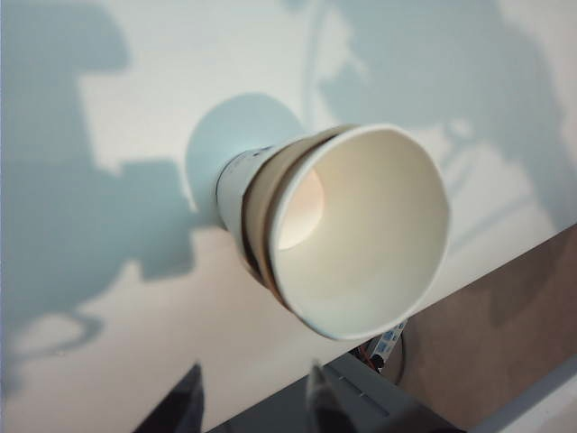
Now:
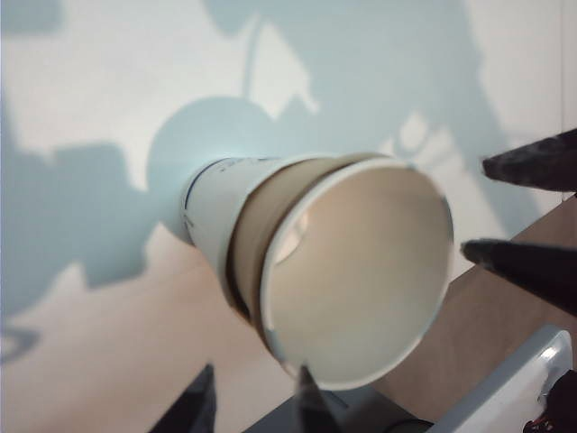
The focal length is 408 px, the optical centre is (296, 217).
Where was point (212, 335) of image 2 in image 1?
[255, 291]
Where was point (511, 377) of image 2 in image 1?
[559, 386]
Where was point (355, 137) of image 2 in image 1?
[392, 121]
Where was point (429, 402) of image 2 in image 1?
out of view
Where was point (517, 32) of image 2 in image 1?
[556, 31]
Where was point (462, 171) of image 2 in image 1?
[501, 162]
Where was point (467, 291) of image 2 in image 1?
[525, 322]
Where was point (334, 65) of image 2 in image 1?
[373, 54]
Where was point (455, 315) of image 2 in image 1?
[512, 347]
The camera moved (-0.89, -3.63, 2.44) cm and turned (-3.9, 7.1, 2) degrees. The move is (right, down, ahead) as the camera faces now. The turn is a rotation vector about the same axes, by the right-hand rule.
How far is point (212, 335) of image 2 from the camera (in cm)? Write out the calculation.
Match in image 1: (255, 291)
Lens distortion: small
With the camera's turn undone = (255, 291) rotated by (3.9, -7.1, -2) degrees = (206, 266)
Shift in y = 266 - 335 = -69 px
Pixels from centre = 266 - 217 = 49 px
Depth = (focal length * move down - pixels from centre * move ahead) / shift = (408 * (-3.63) - 49 * 2.44) / (-69) = (-1481.04 - 119.56) / (-69) = -1600.6 / (-69) = 23.2 cm
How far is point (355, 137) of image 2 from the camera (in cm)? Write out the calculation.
Match in image 1: (392, 121)
Lens distortion: small
With the camera's turn undone = (392, 121) rotated by (3.9, -7.1, -2) degrees = (337, 91)
Shift in y = 91 - 137 = -46 px
Pixels from centre = 91 - 217 = -126 px
Depth = (focal length * move down - pixels from centre * move ahead) / shift = (408 * (-3.63) - (-126) * 2.44) / (-46) = (-1481.04 - (-307.44)) / (-46) = -1173.6 / (-46) = 25.5 cm
